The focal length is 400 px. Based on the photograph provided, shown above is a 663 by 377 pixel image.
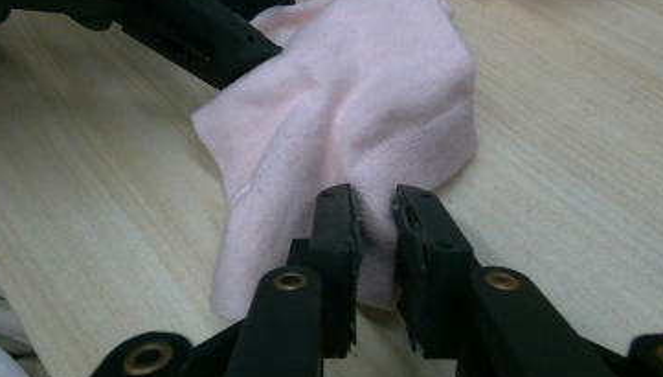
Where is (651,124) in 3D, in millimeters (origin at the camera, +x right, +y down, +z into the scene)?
(95, -19, 116)

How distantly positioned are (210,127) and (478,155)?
7.9 cm

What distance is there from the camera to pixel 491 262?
0.355 feet

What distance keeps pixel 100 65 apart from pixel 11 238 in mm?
71

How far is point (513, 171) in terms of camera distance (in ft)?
0.382

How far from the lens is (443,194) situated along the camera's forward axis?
0.115 meters

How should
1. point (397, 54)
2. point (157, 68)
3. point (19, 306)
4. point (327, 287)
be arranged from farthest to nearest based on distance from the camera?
point (157, 68), point (19, 306), point (397, 54), point (327, 287)

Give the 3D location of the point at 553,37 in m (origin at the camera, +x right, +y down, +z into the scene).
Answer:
(0.074, -0.050, 0.131)

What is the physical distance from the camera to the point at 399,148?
93 millimetres

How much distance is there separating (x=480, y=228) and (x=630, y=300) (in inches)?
1.60

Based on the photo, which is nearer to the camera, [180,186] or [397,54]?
[397,54]

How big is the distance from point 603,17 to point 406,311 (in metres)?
0.122

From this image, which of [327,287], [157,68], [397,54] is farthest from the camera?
[157,68]

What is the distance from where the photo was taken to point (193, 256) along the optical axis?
0.400 feet

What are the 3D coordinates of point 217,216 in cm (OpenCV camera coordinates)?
(-3.6, 0.9, 12.6)

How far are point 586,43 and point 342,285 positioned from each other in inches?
4.70

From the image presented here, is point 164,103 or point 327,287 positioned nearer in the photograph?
point 327,287

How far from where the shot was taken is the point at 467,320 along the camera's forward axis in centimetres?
7.0

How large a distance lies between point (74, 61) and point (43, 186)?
0.054 m

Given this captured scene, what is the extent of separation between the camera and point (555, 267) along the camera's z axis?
10.5 centimetres

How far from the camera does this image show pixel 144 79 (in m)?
0.151

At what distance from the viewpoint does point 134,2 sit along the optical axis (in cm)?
10.1
